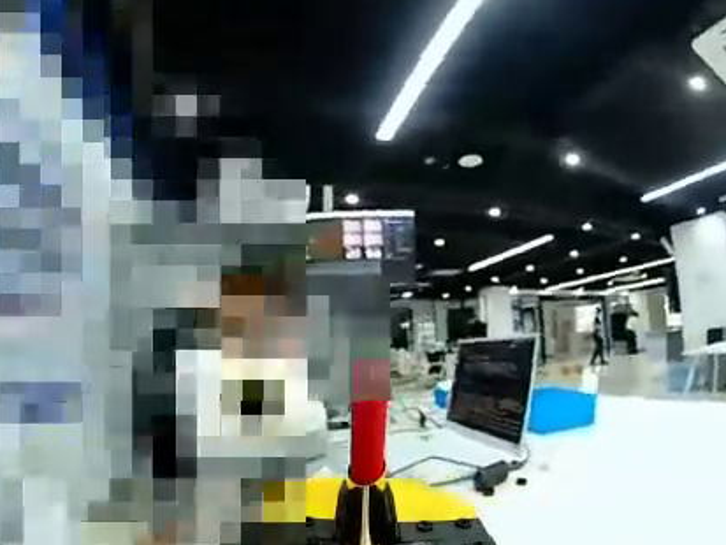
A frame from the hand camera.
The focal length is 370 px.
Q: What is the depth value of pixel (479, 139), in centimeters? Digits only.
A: 341.0
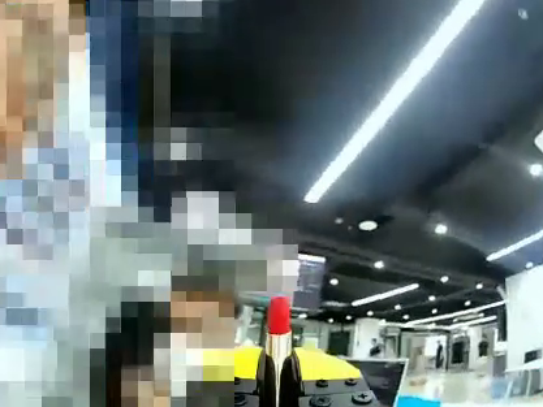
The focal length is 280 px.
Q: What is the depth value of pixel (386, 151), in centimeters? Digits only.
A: 250.2
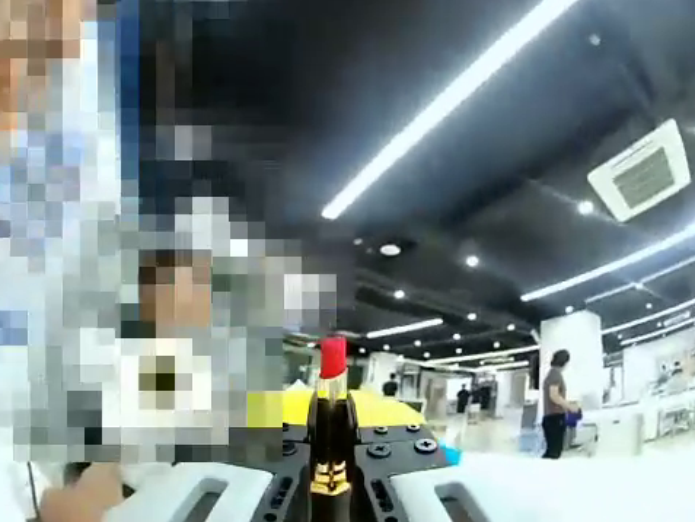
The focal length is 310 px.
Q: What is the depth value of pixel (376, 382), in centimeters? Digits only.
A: 521.1
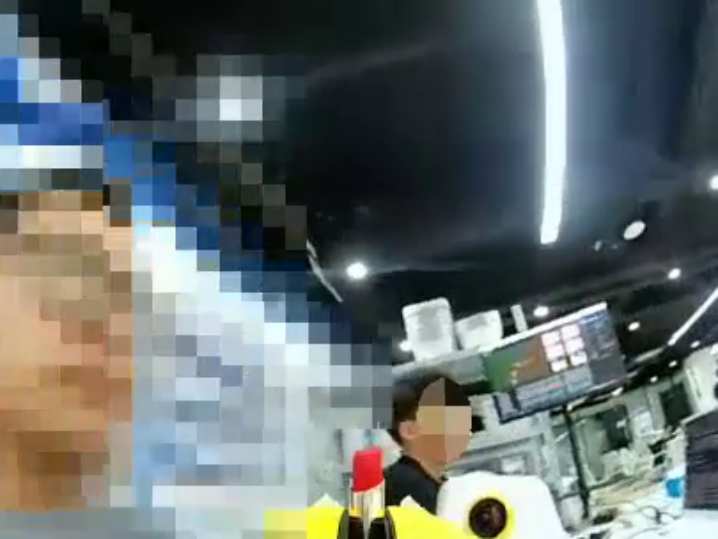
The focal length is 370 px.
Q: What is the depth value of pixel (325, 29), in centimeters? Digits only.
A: 164.3
